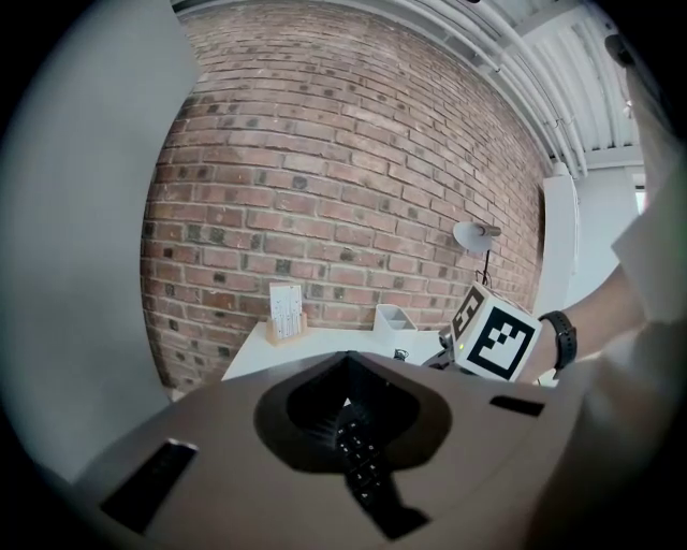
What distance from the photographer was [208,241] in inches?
14.29

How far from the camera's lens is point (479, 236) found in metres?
0.491

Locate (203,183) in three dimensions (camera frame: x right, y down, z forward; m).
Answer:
(-0.392, -0.255, 0.330)

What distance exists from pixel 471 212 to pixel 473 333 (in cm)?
69.9

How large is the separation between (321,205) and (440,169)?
0.475 meters

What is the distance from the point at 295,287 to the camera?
0.402m

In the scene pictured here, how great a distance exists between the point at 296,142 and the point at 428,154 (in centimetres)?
45.7

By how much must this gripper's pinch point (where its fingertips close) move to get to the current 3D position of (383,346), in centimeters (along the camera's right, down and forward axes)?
(10.0, 14.4, 30.4)

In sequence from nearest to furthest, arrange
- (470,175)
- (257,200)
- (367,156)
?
(257,200)
(367,156)
(470,175)

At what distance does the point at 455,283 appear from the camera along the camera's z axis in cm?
58.4

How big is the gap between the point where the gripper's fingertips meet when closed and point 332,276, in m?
0.357

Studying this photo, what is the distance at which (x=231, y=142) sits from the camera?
327 mm

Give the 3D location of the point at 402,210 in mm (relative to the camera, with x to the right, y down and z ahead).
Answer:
(184, -205, 479)

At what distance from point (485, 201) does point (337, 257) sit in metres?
0.744

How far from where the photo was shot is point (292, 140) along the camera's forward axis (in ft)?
1.211

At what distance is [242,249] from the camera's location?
39.1 cm

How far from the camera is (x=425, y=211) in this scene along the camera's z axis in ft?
1.639

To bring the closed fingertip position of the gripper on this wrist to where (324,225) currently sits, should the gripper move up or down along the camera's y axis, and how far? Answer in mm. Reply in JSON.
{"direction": "up", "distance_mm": 189}

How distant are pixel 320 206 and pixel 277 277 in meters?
0.228

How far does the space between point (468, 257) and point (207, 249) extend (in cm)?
92.5

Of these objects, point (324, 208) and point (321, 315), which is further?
point (321, 315)

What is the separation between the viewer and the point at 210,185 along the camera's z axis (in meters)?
0.338

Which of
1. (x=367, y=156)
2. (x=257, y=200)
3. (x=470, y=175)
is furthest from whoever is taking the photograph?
(x=470, y=175)

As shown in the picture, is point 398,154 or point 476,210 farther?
point 476,210

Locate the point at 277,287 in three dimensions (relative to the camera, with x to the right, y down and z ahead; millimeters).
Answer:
(-153, 30, 356)

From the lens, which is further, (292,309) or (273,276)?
(273,276)

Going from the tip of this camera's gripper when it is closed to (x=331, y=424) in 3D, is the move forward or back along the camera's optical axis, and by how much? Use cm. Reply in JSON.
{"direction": "back", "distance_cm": 3.0}
